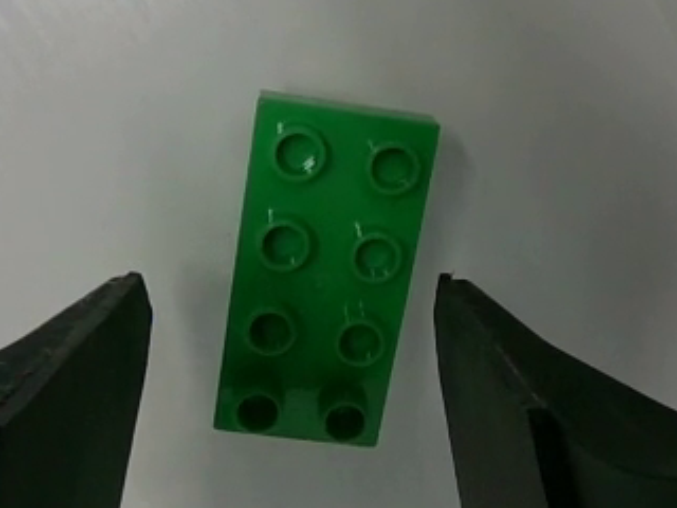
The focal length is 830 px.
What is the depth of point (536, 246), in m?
0.175
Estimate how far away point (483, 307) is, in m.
0.126
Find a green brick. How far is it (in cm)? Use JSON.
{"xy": [335, 187], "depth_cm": 14.1}
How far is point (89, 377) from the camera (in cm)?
11.6
